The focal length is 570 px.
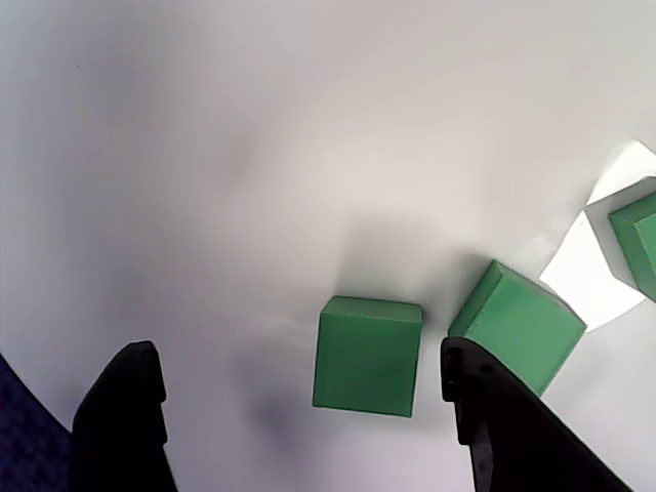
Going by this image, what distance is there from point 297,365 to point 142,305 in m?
0.047

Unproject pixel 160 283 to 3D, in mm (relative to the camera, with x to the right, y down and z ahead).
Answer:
(-57, 11, 145)

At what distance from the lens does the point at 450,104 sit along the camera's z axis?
0.451 ft

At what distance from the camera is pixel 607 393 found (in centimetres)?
13.9

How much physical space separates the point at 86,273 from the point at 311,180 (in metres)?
0.073

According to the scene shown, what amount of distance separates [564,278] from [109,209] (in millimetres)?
126

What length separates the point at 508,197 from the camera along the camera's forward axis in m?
0.138

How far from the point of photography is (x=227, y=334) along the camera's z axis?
0.145 meters

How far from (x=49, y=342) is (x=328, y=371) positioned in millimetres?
96

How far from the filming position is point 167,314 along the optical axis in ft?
0.478

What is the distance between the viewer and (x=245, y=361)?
14.5 cm

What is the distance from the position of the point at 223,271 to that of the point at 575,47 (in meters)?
0.112

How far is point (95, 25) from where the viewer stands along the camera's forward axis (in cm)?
13.9

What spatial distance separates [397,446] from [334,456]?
1.8cm

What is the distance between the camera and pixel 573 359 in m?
0.139

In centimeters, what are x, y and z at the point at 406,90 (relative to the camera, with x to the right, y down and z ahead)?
(0.9, -3.8, 13.8)

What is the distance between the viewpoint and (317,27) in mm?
137

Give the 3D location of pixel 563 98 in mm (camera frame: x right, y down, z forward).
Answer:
(51, -38, 135)
